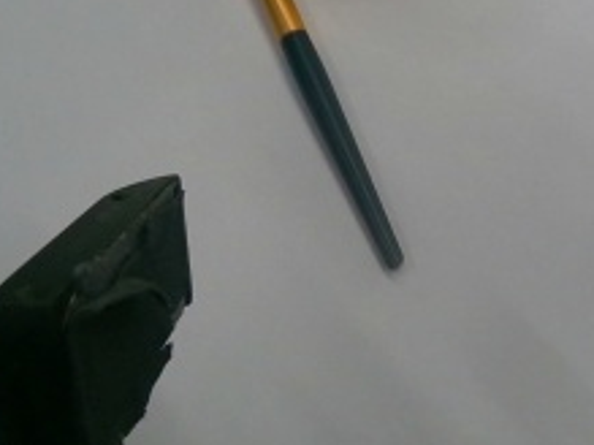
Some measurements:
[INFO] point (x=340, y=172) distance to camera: 219 millimeters.
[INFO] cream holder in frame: No.
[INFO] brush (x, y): (x=315, y=82)
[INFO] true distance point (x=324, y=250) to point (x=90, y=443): 143 millimeters.
